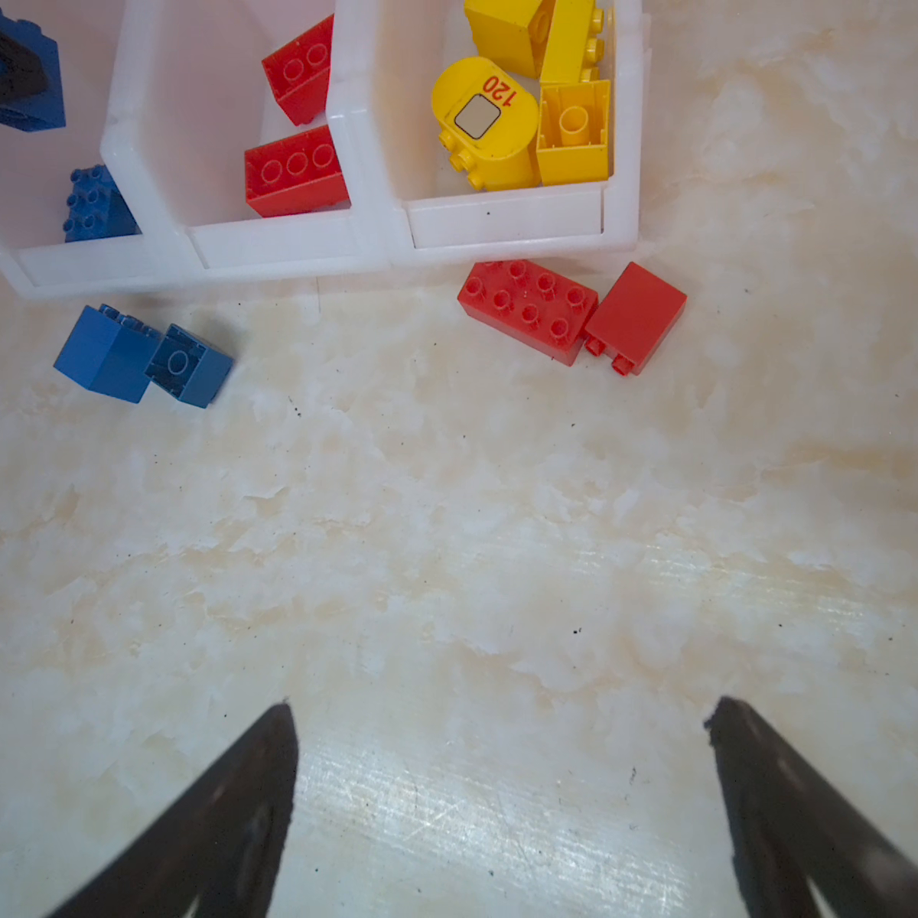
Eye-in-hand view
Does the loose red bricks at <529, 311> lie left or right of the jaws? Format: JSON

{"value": "right"}

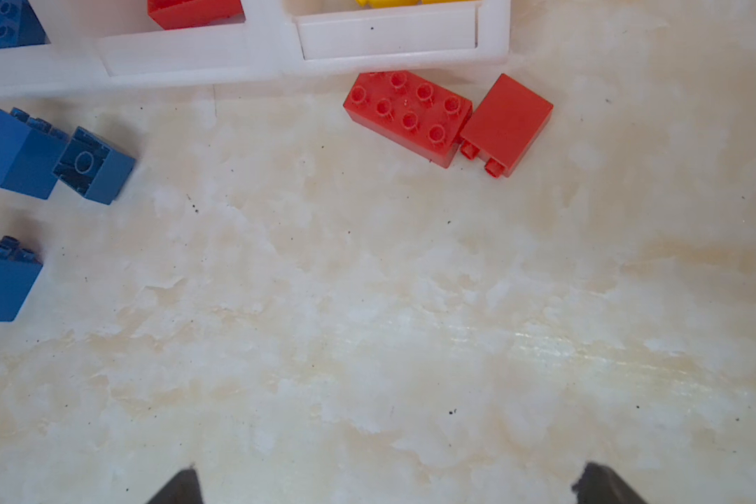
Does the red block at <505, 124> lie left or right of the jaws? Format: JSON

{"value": "right"}

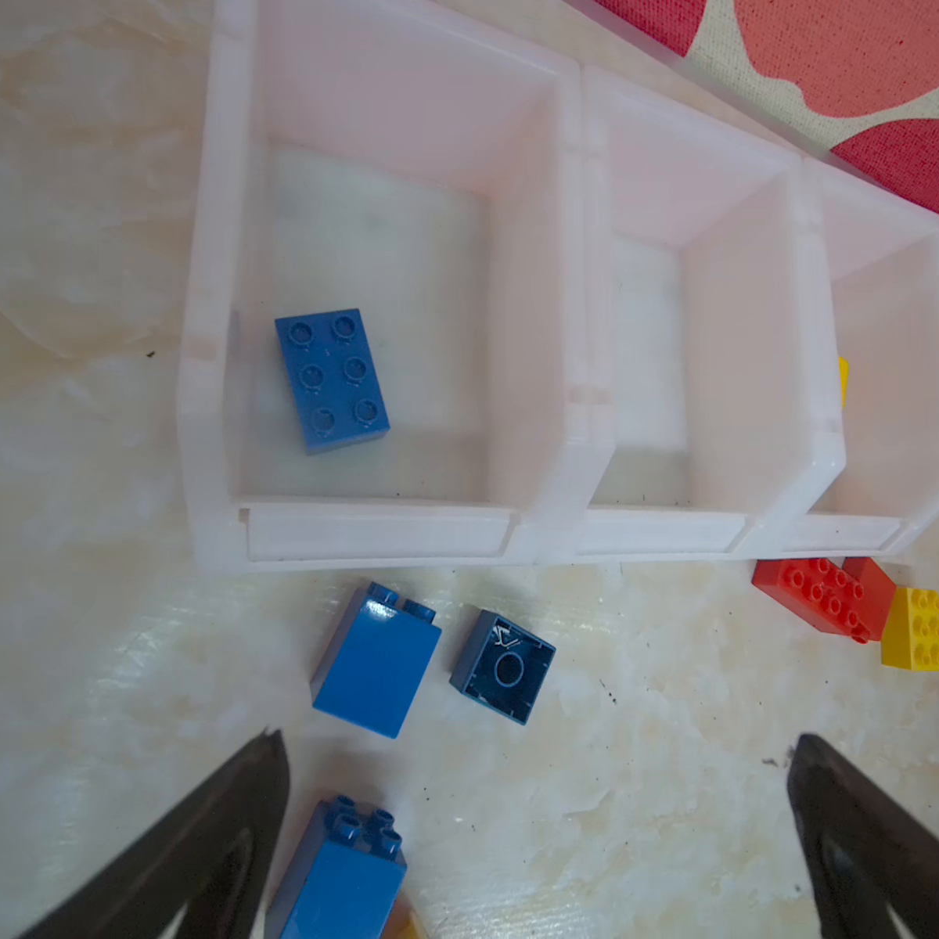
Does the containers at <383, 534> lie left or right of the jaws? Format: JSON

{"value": "left"}

